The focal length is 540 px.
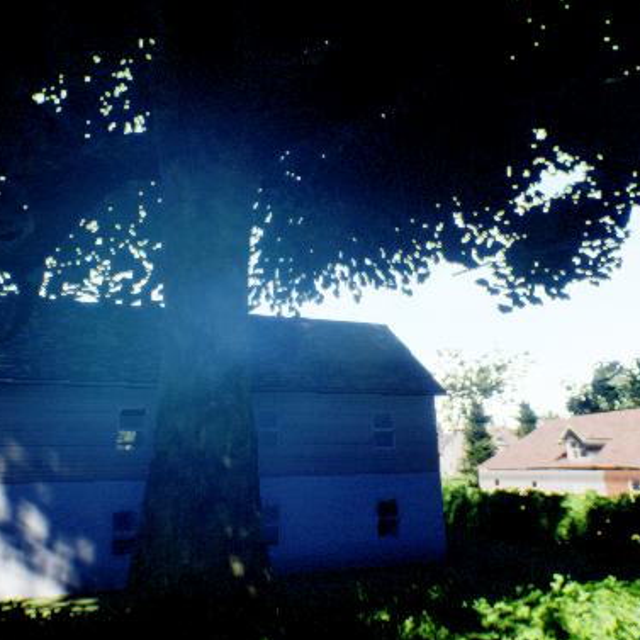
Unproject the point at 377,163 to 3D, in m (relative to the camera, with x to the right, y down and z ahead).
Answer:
(1.37, -3.74, 13.03)

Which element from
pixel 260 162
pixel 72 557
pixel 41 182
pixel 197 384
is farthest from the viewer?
pixel 72 557

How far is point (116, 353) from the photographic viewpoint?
2114 centimetres

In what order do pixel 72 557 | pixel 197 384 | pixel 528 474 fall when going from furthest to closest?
pixel 528 474
pixel 72 557
pixel 197 384

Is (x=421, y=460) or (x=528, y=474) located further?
(x=528, y=474)

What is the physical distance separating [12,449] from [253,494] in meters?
13.2

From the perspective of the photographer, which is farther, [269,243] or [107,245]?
[269,243]

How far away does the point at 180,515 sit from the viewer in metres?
8.23

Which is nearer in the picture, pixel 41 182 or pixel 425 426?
pixel 41 182

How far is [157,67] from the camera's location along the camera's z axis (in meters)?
9.02

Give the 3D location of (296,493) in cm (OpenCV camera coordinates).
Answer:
(-93, 666, 2087)

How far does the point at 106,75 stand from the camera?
10.9 meters

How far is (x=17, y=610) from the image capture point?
20.8 ft

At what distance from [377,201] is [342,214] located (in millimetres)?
2562

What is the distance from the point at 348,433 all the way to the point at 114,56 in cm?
1568

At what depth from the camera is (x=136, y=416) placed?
28957mm

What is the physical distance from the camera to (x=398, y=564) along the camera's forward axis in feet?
70.7

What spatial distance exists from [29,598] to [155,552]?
12.4 meters

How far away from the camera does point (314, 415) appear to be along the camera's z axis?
21935 millimetres

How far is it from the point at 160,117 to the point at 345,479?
16272 mm

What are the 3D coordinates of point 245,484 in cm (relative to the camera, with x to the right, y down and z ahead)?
(-120, 262, 863)

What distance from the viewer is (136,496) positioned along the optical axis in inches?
745

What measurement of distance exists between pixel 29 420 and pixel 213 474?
42.2 ft
